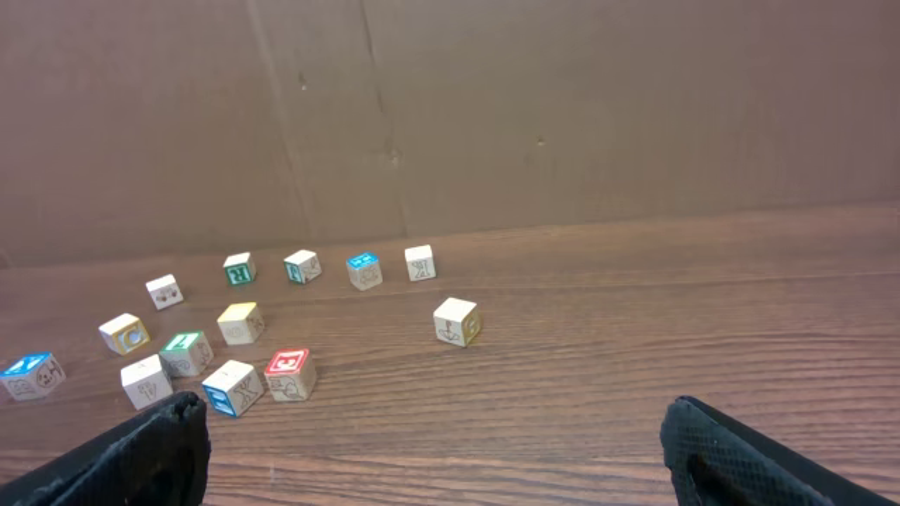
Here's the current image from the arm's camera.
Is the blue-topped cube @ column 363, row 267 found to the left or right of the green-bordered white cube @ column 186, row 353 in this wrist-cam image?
right

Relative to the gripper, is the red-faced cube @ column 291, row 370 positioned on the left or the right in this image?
left

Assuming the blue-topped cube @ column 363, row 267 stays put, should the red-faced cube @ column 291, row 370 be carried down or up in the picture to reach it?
up

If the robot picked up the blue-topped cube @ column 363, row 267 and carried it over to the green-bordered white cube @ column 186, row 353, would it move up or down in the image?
down

